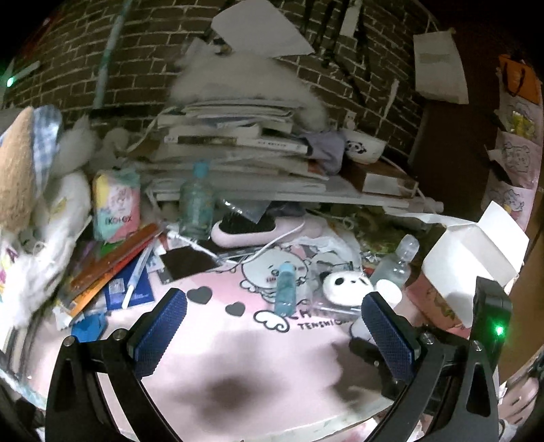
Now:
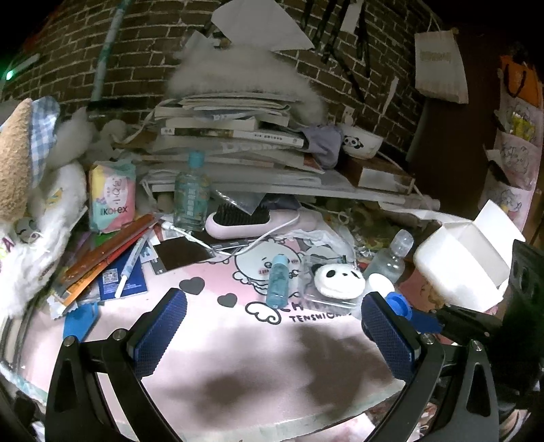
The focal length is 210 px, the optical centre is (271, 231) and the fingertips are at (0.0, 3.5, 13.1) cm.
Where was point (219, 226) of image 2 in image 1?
[224, 234]
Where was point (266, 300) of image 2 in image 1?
[274, 308]
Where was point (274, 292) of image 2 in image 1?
[281, 300]
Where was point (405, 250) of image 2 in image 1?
[411, 254]
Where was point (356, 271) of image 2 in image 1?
[364, 277]
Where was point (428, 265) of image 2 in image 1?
[434, 269]
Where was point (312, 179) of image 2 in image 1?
[316, 185]
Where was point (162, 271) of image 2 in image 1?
[169, 280]
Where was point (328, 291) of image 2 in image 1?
[337, 299]
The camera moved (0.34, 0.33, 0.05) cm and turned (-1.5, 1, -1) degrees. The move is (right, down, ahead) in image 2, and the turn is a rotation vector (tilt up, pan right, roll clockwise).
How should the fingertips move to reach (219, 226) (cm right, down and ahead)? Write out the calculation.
Match in image 1: (224, 234)
Lens distortion: small
Without the rotation = (224, 234) rotated by (1.5, -1, 1) degrees = (220, 228)
Parallax in y = 228 − 226 = 2 px, too small to triangulate
Depth by eye ≈ 27.6 cm
Right of the camera ≈ -7.0 cm
Down from the camera ≈ -0.8 cm
From the fingertips = (right, down, depth) − fingertips = (-7.0, -0.8, 27.6) − (0.0, 3.5, 13.1) = (-7.0, -4.3, 14.5) cm
Would closing now pinch that exact spot? no
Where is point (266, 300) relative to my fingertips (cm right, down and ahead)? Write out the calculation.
Match in image 1: (274, 308)
Lens distortion: small
Without the rotation = (274, 308) rotated by (1.5, -1, 1) degrees = (269, 302)
Parallax in x = 269 − 266 = 3 px, too small to triangulate
Depth by eye ≈ 21.4 cm
Right of the camera ≈ -0.5 cm
Down from the camera ≈ 7.3 cm
From the fingertips = (right, down, depth) − fingertips = (-0.5, 7.3, 21.4) − (0.0, 3.5, 13.1) = (-0.5, 3.8, 8.3) cm
Would closing now pinch that exact spot? no
